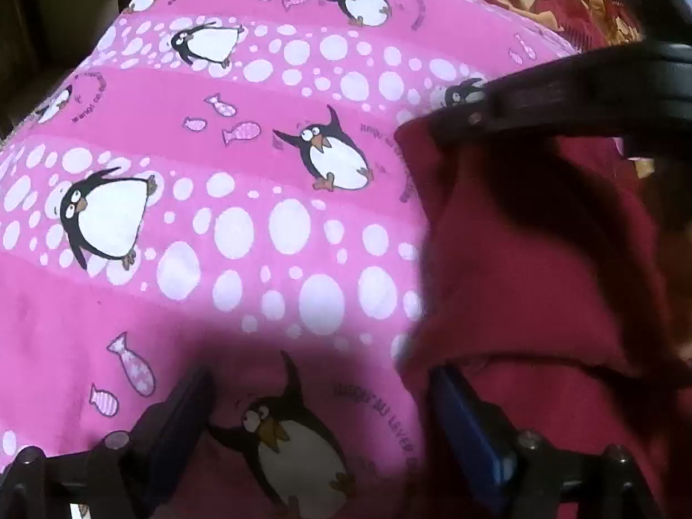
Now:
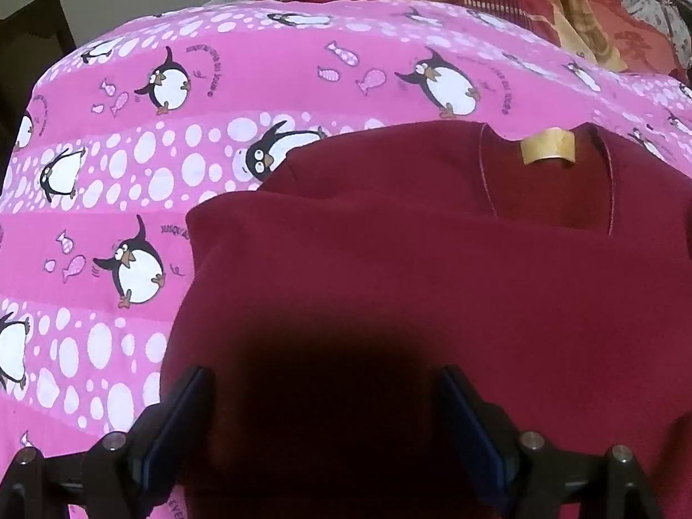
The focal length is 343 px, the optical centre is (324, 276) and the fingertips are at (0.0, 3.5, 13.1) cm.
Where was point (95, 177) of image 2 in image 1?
[260, 57]
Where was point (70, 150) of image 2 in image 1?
[219, 24]
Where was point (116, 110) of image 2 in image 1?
[290, 4]
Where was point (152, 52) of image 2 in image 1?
out of view
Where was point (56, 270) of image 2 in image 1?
[209, 131]
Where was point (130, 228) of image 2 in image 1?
[320, 115]
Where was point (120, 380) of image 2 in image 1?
[322, 271]
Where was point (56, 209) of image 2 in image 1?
[201, 73]
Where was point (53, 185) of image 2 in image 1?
[196, 49]
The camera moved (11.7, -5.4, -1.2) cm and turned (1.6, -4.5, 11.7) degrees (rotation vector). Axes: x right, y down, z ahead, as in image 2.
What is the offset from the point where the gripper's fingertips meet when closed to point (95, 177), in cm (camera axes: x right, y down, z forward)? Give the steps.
Same point in image 1: (260, 57)
Lens distortion: too large to triangulate
Depth ≈ 20.6 cm
Right of the camera ≈ -16.9 cm
Down from the camera ≈ -7.3 cm
From the fingertips = (right, down, depth) - fingertips = (-16.9, -7.3, 20.6) - (0.0, 3.5, 13.1) = (-16.9, -10.8, 7.5) cm
Between the fingers? no
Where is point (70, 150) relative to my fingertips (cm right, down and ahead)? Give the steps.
Same point in image 1: (219, 24)
Lens distortion: too large to triangulate
Depth ≈ 21.4 cm
Right of the camera ≈ -21.2 cm
Down from the camera ≈ -10.5 cm
From the fingertips = (right, down, depth) - fingertips = (-21.2, -10.5, 21.4) - (0.0, 3.5, 13.1) = (-21.2, -14.0, 8.3) cm
Between the fingers? no
